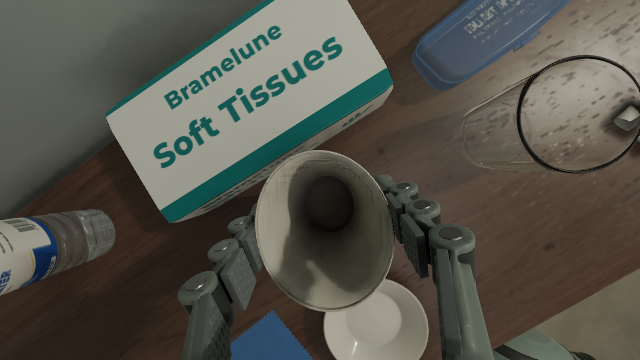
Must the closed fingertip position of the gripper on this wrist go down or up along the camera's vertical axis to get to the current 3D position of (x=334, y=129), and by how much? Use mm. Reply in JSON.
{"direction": "up", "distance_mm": 68}

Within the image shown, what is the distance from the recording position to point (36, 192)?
0.299 metres

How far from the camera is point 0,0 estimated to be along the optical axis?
5.35 inches

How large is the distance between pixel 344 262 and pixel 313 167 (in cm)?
7.3

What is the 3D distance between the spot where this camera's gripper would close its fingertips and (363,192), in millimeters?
34

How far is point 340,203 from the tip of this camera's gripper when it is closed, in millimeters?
84

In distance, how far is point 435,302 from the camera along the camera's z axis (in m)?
0.257

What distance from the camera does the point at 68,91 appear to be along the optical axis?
208 mm

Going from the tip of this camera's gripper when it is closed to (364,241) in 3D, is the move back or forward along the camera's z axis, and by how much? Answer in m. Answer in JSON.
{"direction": "forward", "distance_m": 0.019}

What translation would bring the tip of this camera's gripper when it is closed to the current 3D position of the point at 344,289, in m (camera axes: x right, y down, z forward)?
(0.013, 0.045, -0.010)

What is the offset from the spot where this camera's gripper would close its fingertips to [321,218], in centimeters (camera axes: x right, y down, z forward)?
(-0.1, 1.8, 8.4)

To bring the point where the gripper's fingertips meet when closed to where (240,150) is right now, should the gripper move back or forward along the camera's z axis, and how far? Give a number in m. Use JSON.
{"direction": "forward", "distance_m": 0.045}

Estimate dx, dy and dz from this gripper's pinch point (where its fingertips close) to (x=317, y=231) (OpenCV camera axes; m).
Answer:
(-0.005, 0.029, 0.075)

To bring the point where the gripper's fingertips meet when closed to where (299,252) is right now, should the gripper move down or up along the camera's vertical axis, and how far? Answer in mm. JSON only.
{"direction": "down", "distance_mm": 32}

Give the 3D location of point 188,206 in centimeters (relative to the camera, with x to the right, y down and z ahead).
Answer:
(-11.5, 2.3, 19.9)

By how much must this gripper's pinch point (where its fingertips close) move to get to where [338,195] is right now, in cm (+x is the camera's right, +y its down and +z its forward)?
(1.7, -0.6, 8.2)

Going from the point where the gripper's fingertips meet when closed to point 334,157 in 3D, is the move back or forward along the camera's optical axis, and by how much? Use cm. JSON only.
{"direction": "back", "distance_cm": 2.3}

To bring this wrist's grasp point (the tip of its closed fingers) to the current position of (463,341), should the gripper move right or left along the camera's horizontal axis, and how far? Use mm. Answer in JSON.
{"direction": "right", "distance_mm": 32}

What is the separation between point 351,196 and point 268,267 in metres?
0.122

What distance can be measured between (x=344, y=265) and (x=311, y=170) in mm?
73
